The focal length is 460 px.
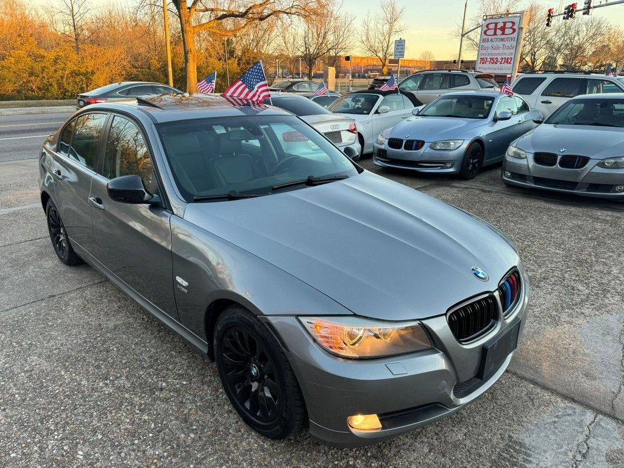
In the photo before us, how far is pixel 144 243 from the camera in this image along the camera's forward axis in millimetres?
2881

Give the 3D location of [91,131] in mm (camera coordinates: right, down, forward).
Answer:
(-1780, -823, 3707)

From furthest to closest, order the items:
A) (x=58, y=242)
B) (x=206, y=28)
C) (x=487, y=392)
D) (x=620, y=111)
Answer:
(x=206, y=28)
(x=620, y=111)
(x=58, y=242)
(x=487, y=392)

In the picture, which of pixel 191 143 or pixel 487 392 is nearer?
pixel 487 392

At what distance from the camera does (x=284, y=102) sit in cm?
861

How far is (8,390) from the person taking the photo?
2.75 metres

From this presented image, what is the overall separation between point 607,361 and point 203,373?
104 inches

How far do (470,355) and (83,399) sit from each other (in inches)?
85.2

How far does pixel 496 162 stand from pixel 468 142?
4.62ft

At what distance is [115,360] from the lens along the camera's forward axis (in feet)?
9.99

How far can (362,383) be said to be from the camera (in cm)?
190

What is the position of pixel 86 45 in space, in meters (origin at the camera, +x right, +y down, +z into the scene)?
(-14.76, -12.37, 30.16)

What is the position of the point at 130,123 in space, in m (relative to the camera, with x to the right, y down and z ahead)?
(-1.27, -0.77, 3.22)

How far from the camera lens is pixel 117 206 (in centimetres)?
313

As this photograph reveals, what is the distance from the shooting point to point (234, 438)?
2395 millimetres

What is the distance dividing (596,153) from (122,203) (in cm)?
612

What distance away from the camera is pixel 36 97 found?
25.7 metres

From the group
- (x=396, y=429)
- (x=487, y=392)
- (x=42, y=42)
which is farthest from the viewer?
(x=42, y=42)

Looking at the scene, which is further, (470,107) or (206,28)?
(206,28)

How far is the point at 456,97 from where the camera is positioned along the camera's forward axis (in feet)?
30.4

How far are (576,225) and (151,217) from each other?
5169mm

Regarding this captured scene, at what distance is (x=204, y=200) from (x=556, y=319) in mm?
2788

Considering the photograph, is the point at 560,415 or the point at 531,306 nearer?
the point at 560,415
